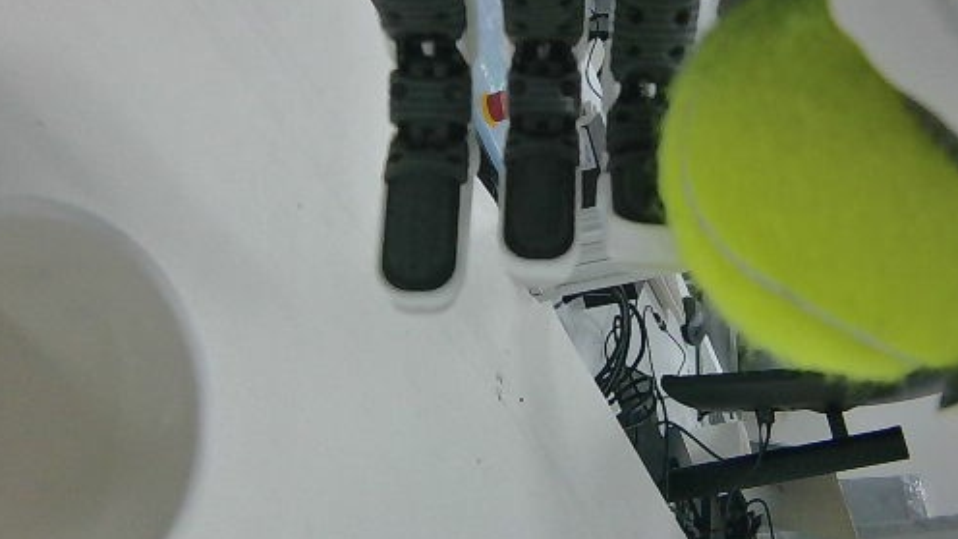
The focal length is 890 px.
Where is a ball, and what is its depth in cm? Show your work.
Pixel: (839, 234)
Opposite edges: (703, 41), (956, 365)
Size in pixels = sqrt((956 - 703)^2 + (365 - 41)^2) = 411 px
Actual size: about 5.0 cm
Depth = focal length * actual size / size in pixels = 890 * 5.0 / 411 = 10.8 cm
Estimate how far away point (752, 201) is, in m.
0.115
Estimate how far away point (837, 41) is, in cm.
10.0
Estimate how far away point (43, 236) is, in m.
0.225
